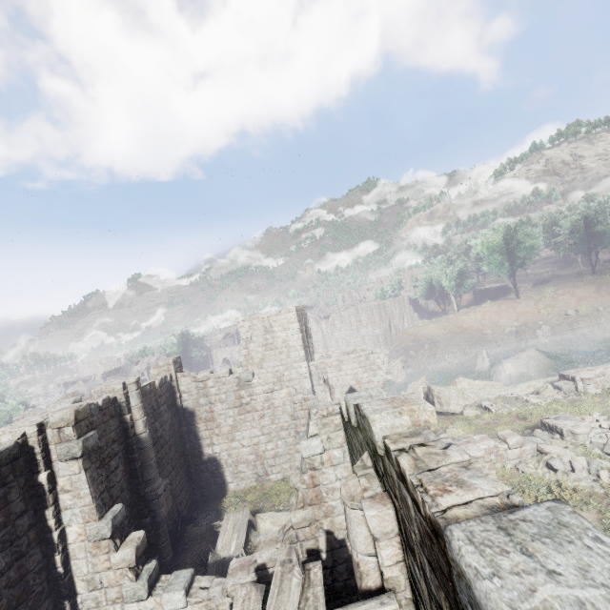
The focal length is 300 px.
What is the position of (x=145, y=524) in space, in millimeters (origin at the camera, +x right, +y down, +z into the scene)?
(-6596, 9077, 12602)

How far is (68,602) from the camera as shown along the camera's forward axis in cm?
842

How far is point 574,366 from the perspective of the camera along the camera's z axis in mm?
31047

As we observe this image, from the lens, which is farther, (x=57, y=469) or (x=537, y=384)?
(x=537, y=384)

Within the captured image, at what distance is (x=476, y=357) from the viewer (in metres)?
38.6

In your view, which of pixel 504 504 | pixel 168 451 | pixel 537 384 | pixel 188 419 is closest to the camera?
pixel 504 504

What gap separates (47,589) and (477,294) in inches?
2647

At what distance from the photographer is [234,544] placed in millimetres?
12797

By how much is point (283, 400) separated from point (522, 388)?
17267 mm

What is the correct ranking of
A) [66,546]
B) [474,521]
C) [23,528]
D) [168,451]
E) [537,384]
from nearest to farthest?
[474,521] < [23,528] < [66,546] < [168,451] < [537,384]

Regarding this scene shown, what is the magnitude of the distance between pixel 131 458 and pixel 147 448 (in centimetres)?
67

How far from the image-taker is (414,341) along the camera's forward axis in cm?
4956

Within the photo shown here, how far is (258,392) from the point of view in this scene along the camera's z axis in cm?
1808

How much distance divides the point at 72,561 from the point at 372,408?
35.3ft

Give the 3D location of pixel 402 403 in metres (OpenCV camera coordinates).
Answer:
(1.23, 1.24, 3.83)

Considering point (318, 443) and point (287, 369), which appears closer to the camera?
point (318, 443)

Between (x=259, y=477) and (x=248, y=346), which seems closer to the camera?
(x=259, y=477)

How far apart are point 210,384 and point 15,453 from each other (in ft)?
33.6

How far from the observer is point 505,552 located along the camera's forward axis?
1.58 meters

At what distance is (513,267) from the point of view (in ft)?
155

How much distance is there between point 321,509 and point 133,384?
9412 millimetres

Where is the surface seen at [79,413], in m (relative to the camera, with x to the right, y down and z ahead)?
(-6.76, 3.24, 9.15)

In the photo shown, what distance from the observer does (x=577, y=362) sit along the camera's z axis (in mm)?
31109
